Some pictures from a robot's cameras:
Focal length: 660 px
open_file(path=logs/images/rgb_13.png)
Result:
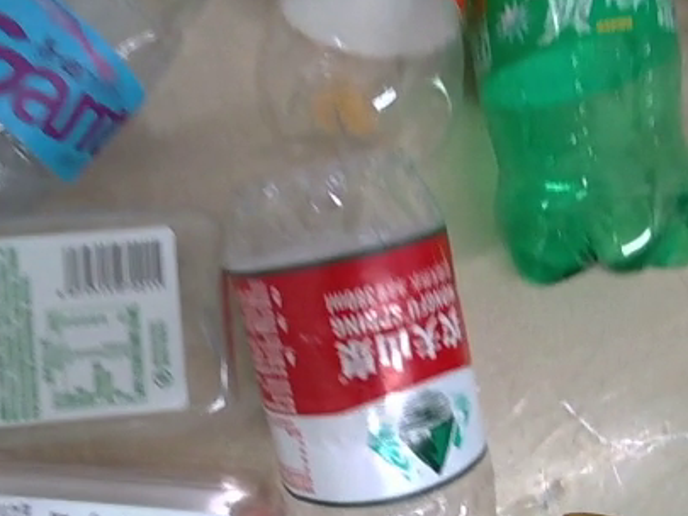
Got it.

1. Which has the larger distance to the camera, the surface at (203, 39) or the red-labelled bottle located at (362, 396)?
The surface at (203, 39).
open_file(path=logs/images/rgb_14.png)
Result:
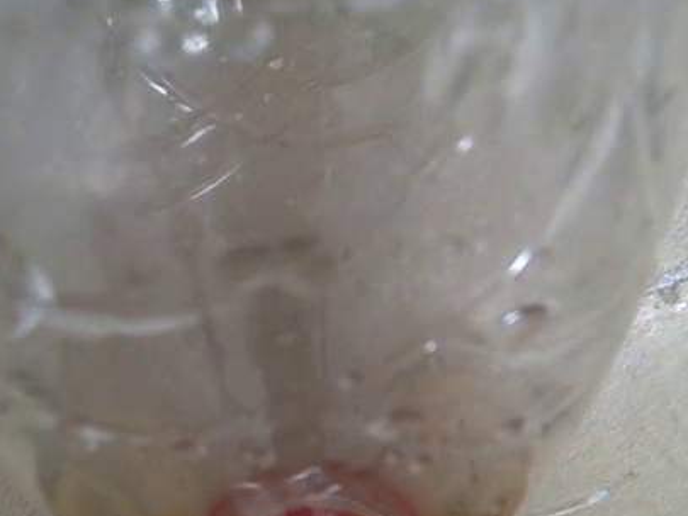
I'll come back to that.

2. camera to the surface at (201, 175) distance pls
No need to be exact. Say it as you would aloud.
Eighty millimetres.
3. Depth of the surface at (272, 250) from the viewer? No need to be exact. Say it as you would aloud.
Eighty-two millimetres.
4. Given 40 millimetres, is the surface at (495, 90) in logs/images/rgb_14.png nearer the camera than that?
No.
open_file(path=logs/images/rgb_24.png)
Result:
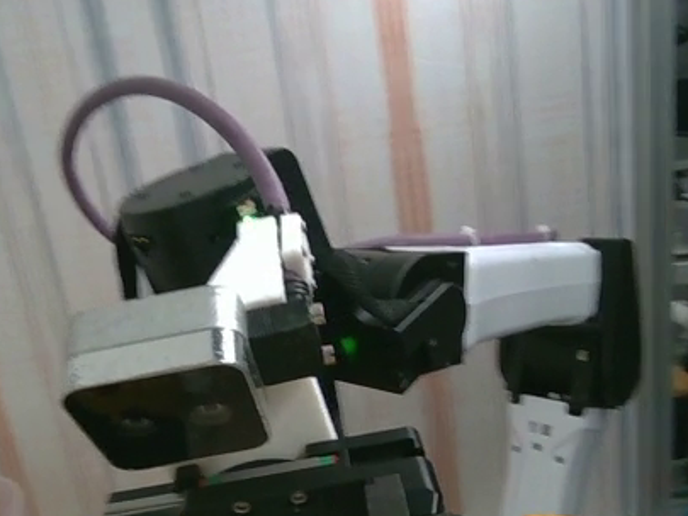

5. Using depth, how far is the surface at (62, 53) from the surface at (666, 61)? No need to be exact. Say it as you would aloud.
Six hundred seventeen millimetres.
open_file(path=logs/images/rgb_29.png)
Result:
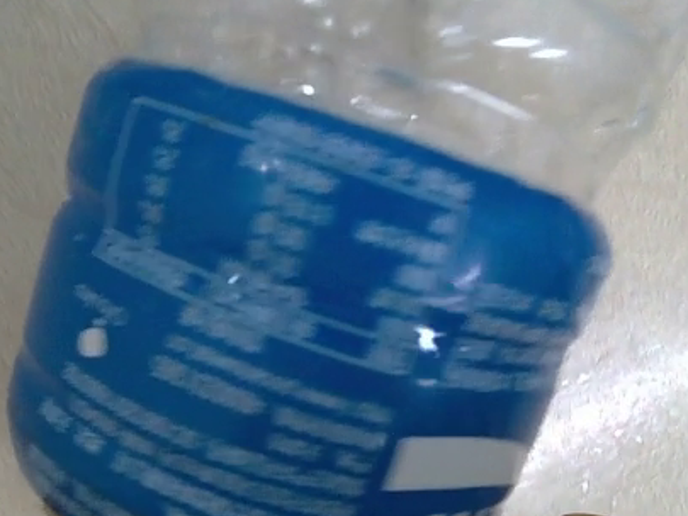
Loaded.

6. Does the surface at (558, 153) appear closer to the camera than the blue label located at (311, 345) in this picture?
No.
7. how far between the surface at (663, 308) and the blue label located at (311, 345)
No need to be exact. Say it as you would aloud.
Ninety-eight millimetres.
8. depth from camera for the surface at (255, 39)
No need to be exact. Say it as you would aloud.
One hundred six millimetres.
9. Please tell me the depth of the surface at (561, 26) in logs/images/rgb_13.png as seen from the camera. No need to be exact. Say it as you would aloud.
One hundred ninety-eight millimetres.
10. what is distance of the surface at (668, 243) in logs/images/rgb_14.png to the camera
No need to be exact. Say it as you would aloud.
Ninety-six millimetres.
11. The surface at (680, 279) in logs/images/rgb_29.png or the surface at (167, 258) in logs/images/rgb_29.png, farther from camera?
The surface at (680, 279) in logs/images/rgb_29.png.
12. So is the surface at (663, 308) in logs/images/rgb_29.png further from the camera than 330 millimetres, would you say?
No.
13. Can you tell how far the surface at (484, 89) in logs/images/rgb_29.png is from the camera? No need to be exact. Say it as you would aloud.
One hundred sixteen millimetres.
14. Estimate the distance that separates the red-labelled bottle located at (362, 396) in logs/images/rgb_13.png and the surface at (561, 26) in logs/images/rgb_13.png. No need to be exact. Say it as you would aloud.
One hundred twenty millimetres.
